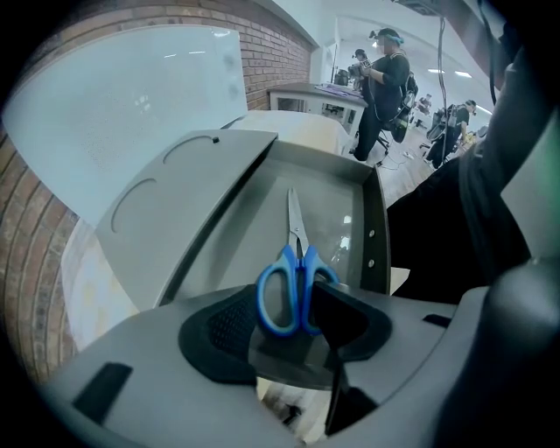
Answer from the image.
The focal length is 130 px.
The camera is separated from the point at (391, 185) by one hundred seventeen centimetres.
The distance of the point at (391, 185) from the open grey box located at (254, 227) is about one hundred sixty-six centimetres.
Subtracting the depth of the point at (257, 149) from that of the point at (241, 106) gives fifteen centimetres.
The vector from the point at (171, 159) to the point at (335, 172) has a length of twenty-four centimetres.
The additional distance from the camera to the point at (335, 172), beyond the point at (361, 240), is four centimetres.
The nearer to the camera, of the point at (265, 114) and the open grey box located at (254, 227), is the open grey box located at (254, 227).
